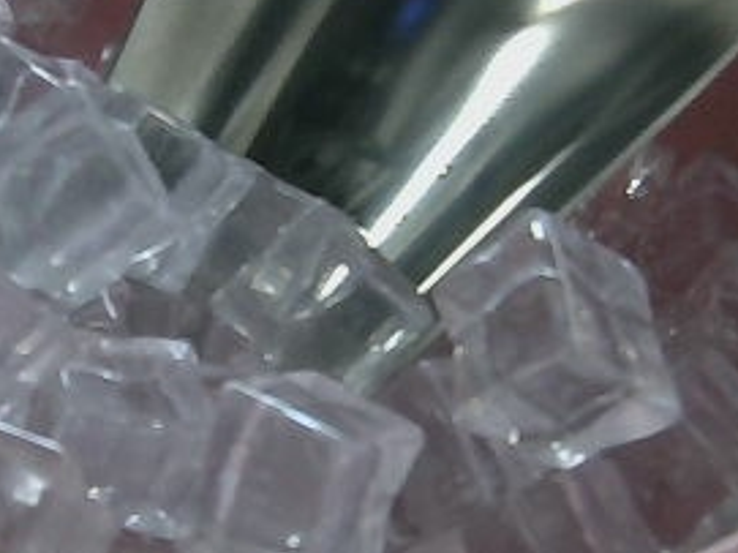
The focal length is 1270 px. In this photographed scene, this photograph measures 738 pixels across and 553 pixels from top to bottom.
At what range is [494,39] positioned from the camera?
0.572ft

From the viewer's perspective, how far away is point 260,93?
191 millimetres

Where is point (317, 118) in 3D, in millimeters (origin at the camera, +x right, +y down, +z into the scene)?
(-8, -23, 186)

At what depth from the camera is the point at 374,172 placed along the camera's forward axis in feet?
0.596

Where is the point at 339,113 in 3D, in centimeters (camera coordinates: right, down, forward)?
(-0.4, -2.4, 18.4)

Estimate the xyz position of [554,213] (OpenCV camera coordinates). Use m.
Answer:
(0.025, -0.009, 0.181)

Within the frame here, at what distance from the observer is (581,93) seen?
173mm

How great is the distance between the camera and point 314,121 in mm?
186

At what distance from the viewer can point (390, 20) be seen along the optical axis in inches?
7.06

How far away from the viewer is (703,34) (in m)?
0.170

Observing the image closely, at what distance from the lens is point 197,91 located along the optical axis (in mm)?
197

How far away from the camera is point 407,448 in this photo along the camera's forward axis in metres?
0.154
